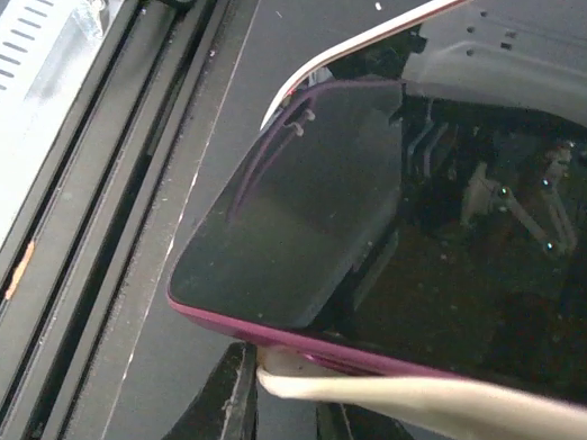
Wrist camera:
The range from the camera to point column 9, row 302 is 271 mm.
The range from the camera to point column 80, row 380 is 276 mm.
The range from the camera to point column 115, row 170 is 311 mm.
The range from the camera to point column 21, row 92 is 300 mm.
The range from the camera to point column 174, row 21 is 353 mm.
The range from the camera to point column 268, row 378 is 78 mm.
